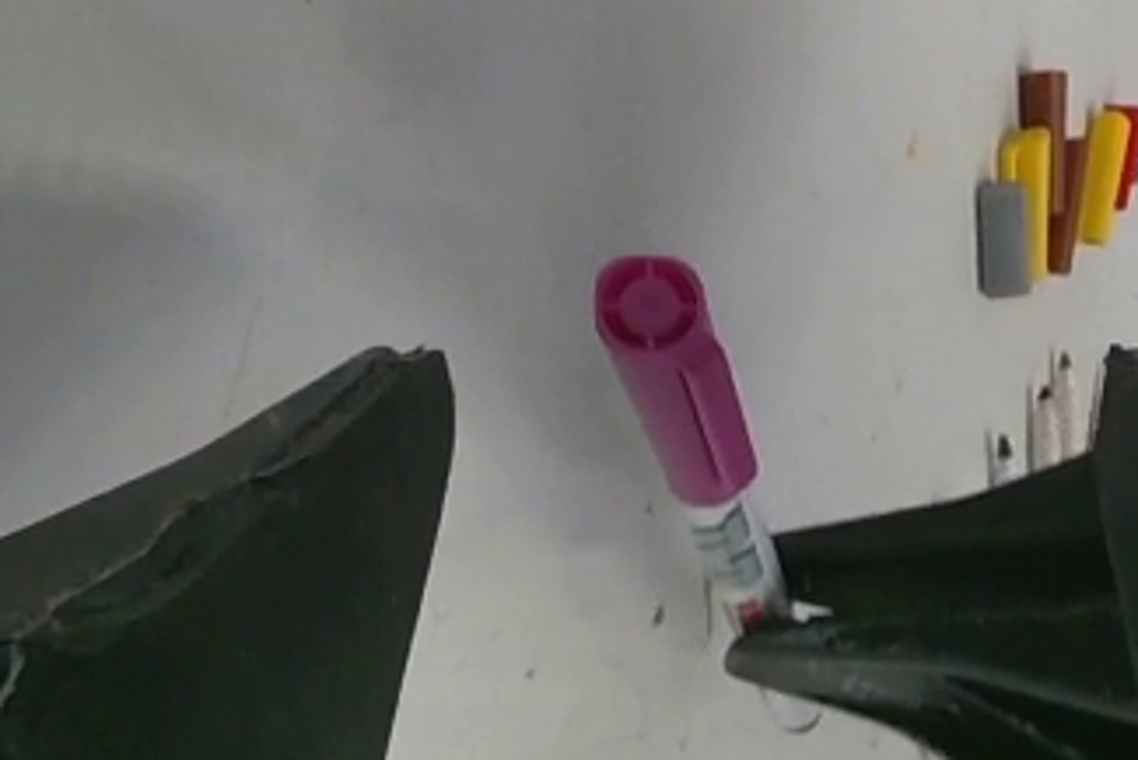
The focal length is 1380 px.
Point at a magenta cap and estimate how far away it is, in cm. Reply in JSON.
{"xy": [649, 306], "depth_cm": 14.5}
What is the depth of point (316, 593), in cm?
10.5
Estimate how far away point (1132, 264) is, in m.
0.49
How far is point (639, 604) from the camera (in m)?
0.24
